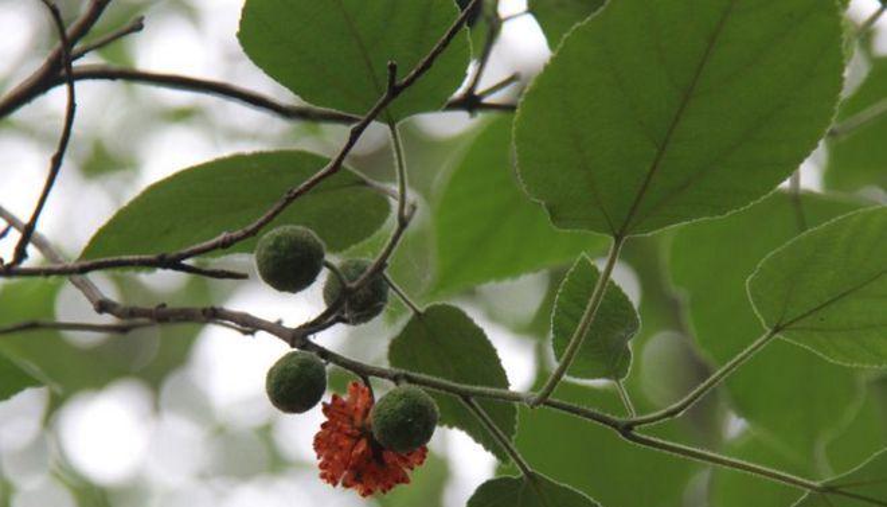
- Width of the fuzzy green fruit at (403,418) please. Answer in a sentence.
- The fuzzy green fruit at (403,418) is approximately 2.0 centimetres in width.
- Estimate the true distance between the fuzzy green fruit at (403,418) and the green round fruit at (289,258). Answer in a sentence.
- Taking depth into account, the fuzzy green fruit at (403,418) and the green round fruit at (289,258) are 5.8 centimetres apart.
- I'm curious how wide the green round fruit at (289,258) is. Answer in a sentence.
- The green round fruit at (289,258) is approximately 2.0 centimetres in width.
- If I'm looking through this camera, how far away is the green leaf at (239,205)? Answer in a sentence.
- The photo places the green leaf at (239,205) at a depth of 57.9 centimetres.
- What's your best estimate of how long the green leaf at (239,205) is? Answer in a sentence.
- In real life, the green leaf at (239,205) is about 9.0 centimetres long.
- Estimate the camera's range to the green round fruit at (289,258). Answer in a sentence.
- Judging by eye, the green round fruit at (289,258) is 52.2 centimetres from the camera.
